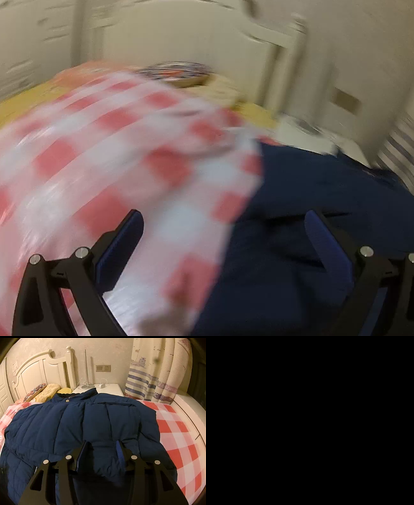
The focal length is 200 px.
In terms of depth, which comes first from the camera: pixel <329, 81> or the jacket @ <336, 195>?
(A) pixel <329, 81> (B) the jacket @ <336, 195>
B
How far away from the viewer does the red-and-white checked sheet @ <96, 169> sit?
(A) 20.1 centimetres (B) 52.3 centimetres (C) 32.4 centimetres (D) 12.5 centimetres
A
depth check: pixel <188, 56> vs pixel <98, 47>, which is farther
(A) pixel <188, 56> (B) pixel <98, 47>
B
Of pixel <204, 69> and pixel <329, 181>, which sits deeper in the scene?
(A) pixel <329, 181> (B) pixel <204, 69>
B
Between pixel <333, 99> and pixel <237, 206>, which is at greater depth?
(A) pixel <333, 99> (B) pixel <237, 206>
A
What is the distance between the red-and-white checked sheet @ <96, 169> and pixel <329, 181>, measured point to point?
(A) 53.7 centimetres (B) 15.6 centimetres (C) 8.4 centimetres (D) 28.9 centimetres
D
